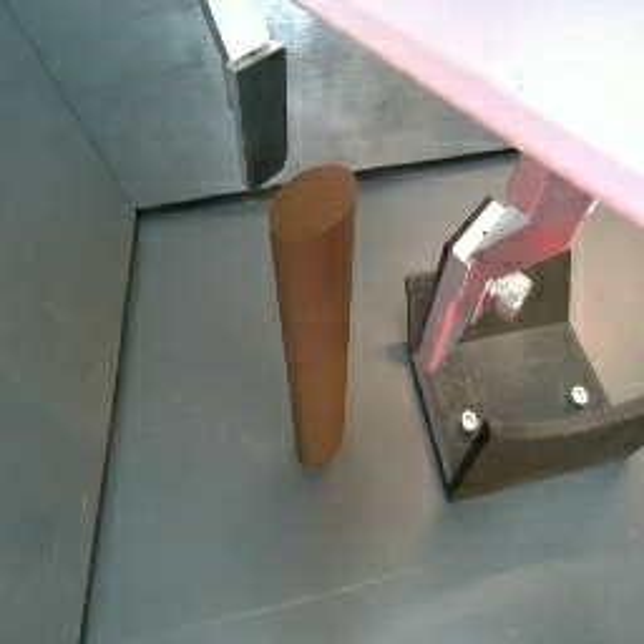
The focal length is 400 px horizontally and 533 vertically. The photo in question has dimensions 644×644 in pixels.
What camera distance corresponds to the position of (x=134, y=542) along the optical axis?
0.23 meters

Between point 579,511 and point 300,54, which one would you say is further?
point 300,54

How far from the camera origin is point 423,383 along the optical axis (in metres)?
0.26

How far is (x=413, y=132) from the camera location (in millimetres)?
359

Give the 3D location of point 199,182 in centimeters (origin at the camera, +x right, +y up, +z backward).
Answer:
(-10.1, 9.5, -34.7)

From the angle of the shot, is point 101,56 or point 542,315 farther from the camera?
point 101,56

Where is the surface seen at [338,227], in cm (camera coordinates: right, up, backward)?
(0.8, 2.4, -13.0)

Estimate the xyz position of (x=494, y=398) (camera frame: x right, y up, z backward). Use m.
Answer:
(0.118, -0.036, -0.257)

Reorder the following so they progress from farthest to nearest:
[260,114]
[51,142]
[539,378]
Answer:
1. [51,142]
2. [539,378]
3. [260,114]

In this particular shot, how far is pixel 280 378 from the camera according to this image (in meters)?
0.28

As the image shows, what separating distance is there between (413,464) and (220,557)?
123 millimetres

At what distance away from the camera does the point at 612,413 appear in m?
0.20

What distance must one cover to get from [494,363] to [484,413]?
0.03 metres

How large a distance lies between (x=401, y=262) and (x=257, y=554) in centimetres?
19.6

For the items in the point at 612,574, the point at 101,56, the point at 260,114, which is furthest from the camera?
the point at 101,56

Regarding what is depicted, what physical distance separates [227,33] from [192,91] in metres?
0.26

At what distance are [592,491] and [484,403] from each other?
0.233 ft

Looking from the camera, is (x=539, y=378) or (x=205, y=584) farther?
(x=539, y=378)

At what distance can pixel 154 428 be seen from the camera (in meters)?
0.26

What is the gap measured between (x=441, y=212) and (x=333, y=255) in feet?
0.80

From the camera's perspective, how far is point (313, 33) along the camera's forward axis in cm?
33.8

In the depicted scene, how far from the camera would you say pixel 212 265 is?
32.4 cm

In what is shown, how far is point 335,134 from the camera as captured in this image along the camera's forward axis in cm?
35.3
